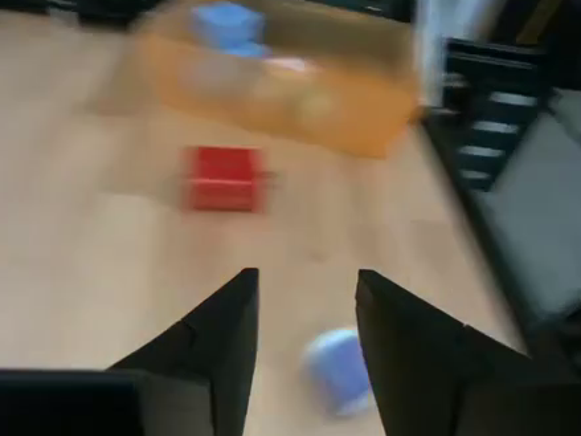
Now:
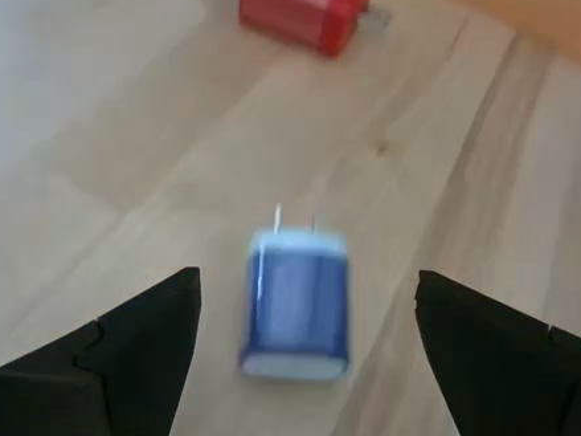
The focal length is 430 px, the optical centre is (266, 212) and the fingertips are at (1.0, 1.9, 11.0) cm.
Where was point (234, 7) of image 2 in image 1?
[180, 197]
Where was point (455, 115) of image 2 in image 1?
[341, 221]
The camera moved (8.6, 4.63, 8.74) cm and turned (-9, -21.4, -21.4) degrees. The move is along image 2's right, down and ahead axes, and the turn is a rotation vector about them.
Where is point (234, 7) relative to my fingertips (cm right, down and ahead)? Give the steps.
In image 1: (180, 197)
Lens distortion: small
Corrected for the turn = (180, 197) rotated by (9, 21.4, 21.4) degrees = (364, 128)
Parallax in x = 364 − 234 = 130 px
Pixels from centre = 364 − 266 = 98 px
Depth = (focal length × move right − pixels from centre × move ahead) / parallax = (430 × 8.6 − 98 × 8.74) / 130 = (3698 − 856.52) / 130 = 2841.48 / 130 = 21.9 cm
Right of the camera = (x − centre x) × depth / focal length = (234 − 266) × 21.9 / 430 = -1.6 cm
Down from the camera = (y − centre y) × depth / focal length = (7 − 212) × 21.9 / 430 = -10.4 cm
Offset = (right, down, depth) − fingertips = (-1.6, -10.4, 21.9) − (1.0, 1.9, 11.0) = (-2.6, -12.3, 10.9) cm
Between the fingers? no
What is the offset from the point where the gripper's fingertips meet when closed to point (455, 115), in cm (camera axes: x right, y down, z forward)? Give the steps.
In image 1: (341, 221)
Lens distortion: small
Corrected for the turn = (341, 221) rotated by (9, 21.4, 21.4) degrees = (527, 214)
Parallax in y = 214 − 115 = 99 px
Pixels from centre = 214 − 212 = 2 px
Depth = (focal length × move down − pixels from centre × move ahead) / parallax = (430 × 4.63 − 2 × 8.74) / 99 = (1990.9 − 17.48) / 99 = 1973.42 / 99 = 19.9 cm
Right of the camera ≈ 8.9 cm
Down from the camera ≈ -4.5 cm
Offset = (right, down, depth) − fingertips = (8.9, -4.5, 19.9) − (1.0, 1.9, 11.0) = (7.9, -6.4, 8.9) cm
Between the fingers? no
